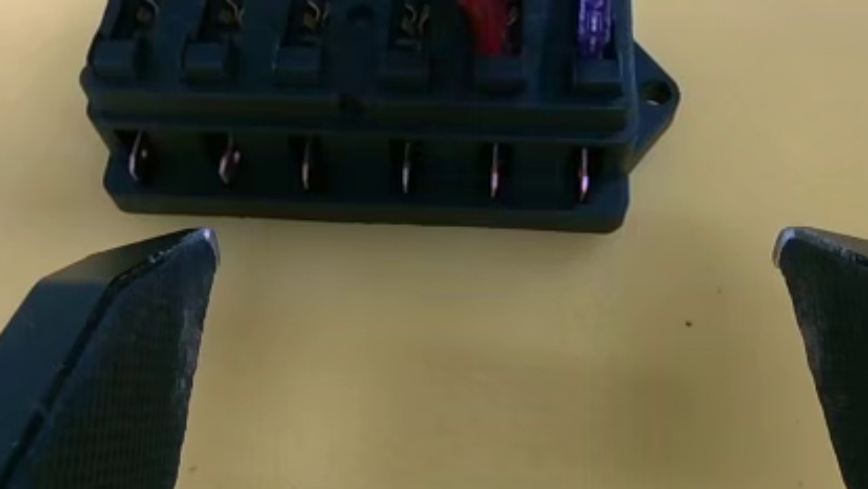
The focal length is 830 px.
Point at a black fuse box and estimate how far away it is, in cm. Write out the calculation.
Position in the image: (288, 76)
Edge pixels: (84, 72), (678, 91)
Size in pixels = √((678 − 84)² + (91 − 72)²) = 594 px
Physical size ≈ 9.8 cm
Distance = focal length × physical size ÷ size in pixels = 830 × 9.8 ÷ 594 = 13.7 cm
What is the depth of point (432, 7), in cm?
13.1
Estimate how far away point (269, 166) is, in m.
0.14
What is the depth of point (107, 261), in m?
0.08
